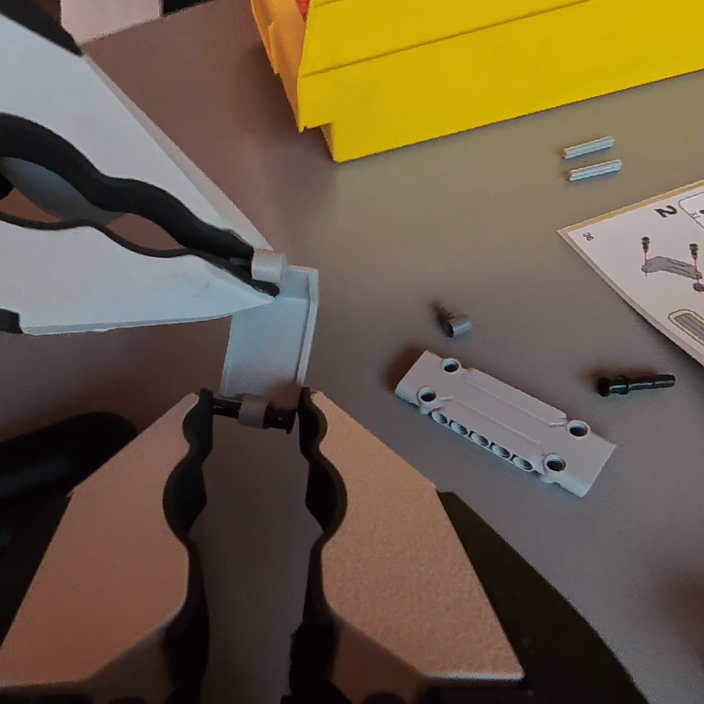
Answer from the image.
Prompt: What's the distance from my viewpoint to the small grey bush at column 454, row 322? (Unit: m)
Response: Somewhere near 0.219 metres.

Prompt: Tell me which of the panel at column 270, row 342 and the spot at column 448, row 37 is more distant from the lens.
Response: My answer is the spot at column 448, row 37.

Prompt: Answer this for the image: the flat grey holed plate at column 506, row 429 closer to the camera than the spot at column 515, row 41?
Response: Yes.

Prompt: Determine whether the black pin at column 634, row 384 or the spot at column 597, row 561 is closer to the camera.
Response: The spot at column 597, row 561, by the look of it.

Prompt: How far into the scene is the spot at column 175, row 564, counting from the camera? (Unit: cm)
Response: I'd say 7.0 centimetres.

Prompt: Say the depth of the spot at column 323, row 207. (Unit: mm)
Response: Approximately 277 millimetres.

